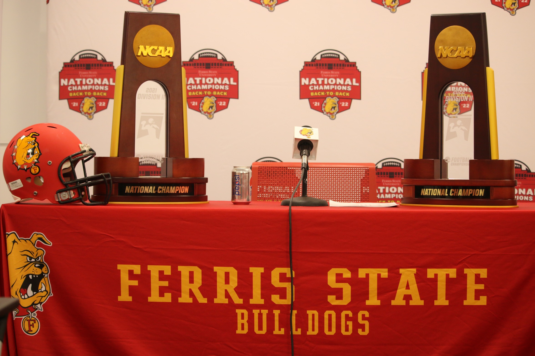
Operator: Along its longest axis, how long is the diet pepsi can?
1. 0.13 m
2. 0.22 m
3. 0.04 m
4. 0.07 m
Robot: 1.
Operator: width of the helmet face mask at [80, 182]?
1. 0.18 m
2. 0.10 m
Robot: 1.
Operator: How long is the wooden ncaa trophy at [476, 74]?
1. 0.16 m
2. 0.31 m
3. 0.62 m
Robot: 3.
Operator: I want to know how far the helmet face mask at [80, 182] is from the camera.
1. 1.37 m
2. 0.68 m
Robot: 1.
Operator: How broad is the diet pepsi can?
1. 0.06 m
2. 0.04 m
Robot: 1.
